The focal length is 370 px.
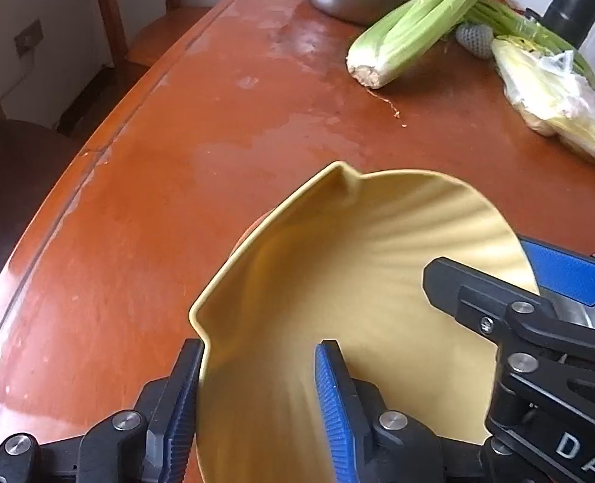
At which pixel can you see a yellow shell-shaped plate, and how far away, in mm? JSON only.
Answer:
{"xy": [352, 276], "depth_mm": 144}

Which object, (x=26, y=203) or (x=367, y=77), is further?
(x=26, y=203)

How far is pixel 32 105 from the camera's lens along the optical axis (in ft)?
2.81

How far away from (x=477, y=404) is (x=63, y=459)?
0.471 feet

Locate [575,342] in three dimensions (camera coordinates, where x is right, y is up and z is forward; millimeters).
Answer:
(68, -23, 69)

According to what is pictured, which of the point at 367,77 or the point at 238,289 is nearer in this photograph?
the point at 238,289

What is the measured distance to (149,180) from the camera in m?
0.21

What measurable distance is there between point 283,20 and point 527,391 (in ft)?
1.36

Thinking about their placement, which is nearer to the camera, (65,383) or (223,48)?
(65,383)

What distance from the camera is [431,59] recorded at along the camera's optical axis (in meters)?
0.39

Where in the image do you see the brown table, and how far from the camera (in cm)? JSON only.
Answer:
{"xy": [213, 155], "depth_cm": 23.4}

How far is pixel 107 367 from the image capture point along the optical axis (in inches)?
5.98

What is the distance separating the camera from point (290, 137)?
0.846 ft

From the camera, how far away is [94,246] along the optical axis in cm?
18.3

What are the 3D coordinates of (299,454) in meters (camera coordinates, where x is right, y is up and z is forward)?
(0.002, -0.071, 0.109)

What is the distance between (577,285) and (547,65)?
40.4 cm

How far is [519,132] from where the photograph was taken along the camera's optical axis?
1.158 ft

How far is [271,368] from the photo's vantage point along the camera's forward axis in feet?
0.40

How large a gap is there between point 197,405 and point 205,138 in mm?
191
